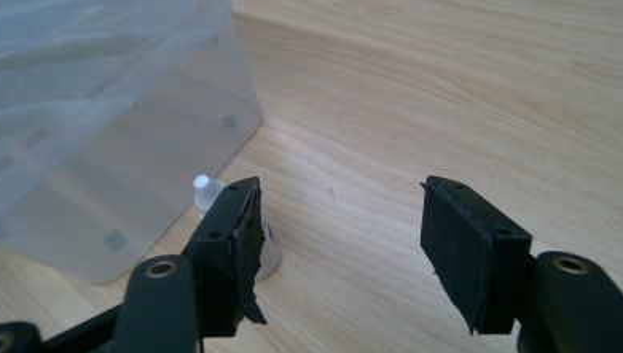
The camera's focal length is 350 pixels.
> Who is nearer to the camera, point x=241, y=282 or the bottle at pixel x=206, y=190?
point x=241, y=282
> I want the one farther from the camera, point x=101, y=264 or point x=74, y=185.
point x=101, y=264
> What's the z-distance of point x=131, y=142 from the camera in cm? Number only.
18.1
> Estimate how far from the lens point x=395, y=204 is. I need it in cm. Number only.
21.6
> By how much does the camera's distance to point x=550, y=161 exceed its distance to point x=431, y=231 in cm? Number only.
12.3
